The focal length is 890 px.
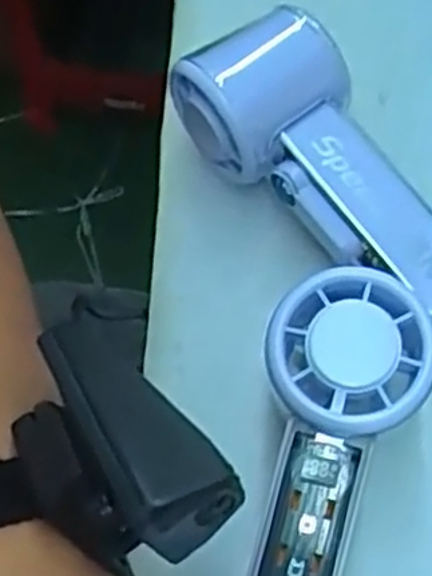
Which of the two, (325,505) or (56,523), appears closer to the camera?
(56,523)

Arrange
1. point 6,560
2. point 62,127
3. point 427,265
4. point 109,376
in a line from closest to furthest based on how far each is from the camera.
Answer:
1. point 6,560
2. point 109,376
3. point 427,265
4. point 62,127

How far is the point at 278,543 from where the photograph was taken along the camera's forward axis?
0.976ft

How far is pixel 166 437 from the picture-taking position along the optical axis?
23.8 cm

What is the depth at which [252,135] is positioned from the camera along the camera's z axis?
0.350 metres

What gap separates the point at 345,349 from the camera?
29.7cm

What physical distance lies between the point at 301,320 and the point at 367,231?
6.1cm

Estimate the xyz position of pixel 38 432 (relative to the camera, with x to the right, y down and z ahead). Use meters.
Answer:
(-0.047, 0.038, 0.242)

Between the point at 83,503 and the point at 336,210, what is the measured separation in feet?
0.551

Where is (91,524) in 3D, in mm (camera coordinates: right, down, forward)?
(-32, 62, 239)

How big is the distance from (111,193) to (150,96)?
0.167 meters

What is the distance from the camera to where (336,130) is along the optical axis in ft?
1.172

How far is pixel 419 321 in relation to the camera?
0.299 meters

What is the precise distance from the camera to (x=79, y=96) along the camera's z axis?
127.6 cm

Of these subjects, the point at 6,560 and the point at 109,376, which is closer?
the point at 6,560

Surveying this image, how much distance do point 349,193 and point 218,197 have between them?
2.60 inches

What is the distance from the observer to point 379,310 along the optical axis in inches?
11.85

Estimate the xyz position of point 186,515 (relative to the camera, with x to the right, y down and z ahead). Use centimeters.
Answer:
(-0.7, 5.7, 22.8)

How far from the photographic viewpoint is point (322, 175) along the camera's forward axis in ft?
1.148

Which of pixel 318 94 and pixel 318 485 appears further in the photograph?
pixel 318 94

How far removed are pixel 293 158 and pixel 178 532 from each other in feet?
0.563

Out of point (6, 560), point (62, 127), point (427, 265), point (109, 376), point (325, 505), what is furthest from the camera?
point (62, 127)

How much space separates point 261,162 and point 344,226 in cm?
4.2
